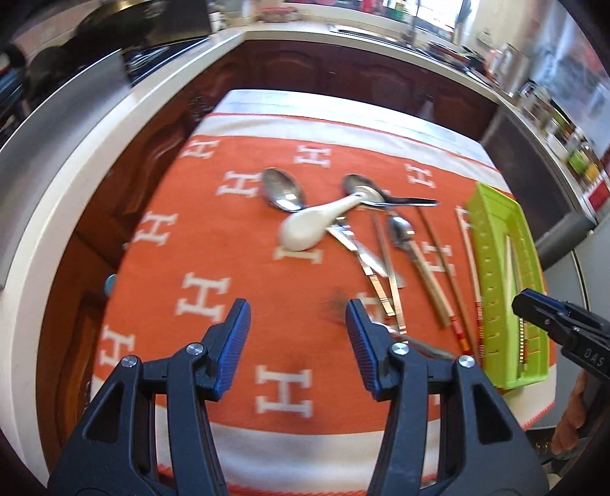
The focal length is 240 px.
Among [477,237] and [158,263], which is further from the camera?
[477,237]

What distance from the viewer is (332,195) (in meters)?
0.29

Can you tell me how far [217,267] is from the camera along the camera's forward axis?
0.23m

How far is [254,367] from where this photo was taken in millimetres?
181

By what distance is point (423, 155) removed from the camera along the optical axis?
0.37m

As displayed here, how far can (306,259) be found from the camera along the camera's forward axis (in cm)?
24.2

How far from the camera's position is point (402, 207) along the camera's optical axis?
0.962ft

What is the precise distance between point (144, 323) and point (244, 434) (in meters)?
0.14

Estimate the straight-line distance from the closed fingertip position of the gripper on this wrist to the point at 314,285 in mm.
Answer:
99

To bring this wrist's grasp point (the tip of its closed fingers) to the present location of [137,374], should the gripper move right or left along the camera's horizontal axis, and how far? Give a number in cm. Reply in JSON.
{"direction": "left", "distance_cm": 5.6}

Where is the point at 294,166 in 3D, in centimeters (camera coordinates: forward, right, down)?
(31.3, -0.7, -10.1)

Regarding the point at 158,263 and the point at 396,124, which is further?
the point at 396,124

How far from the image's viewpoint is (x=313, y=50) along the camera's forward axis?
63.7 centimetres

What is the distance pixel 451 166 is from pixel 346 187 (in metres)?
0.26

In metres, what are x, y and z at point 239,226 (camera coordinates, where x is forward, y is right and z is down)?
(0.255, -0.068, -0.015)

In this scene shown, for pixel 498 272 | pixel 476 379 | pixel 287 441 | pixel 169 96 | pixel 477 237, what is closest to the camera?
pixel 476 379

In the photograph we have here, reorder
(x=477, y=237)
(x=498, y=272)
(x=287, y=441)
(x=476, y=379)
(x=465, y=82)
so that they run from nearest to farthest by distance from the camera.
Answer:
(x=476, y=379)
(x=287, y=441)
(x=498, y=272)
(x=477, y=237)
(x=465, y=82)

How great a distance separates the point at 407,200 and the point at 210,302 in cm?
25.7

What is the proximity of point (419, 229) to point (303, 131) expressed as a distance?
0.782 feet

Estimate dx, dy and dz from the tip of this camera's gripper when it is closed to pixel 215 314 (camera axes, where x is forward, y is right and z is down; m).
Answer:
(0.072, -0.079, 0.035)

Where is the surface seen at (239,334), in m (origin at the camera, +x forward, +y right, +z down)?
(0.097, -0.027, 0.042)

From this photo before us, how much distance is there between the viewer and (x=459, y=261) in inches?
10.13

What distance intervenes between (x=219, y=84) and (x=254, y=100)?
239 millimetres

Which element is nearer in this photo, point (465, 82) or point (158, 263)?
point (158, 263)

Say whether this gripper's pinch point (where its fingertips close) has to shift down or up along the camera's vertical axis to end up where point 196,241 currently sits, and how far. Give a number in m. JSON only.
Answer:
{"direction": "up", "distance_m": 0.033}

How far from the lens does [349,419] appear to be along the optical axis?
16.2cm
